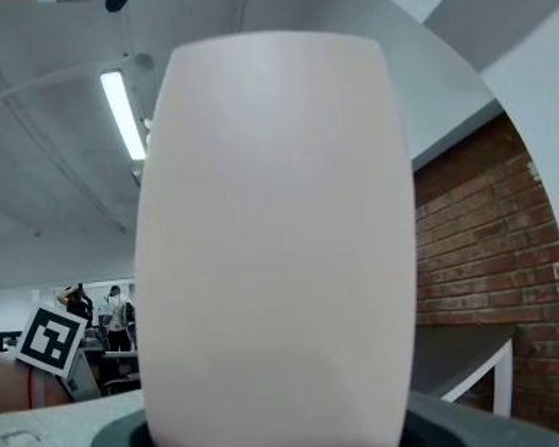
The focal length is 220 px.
[INFO] point 91,191 depth from viewpoint (meters): 3.35
[INFO] 3D dist point 451,103 to the board at 275,262 (meters): 0.94
[INFO] farther from camera (the board at 275,262 vs point 451,103): point 451,103
[INFO] 3D dist point 474,313 to point 429,365 (meters): 0.37
[INFO] camera proximity point 429,365 vs point 91,288: point 429,365
[INFO] camera depth of point 116,107 (meters): 1.80
[INFO] more distant of point 474,313 / point 74,243: point 74,243
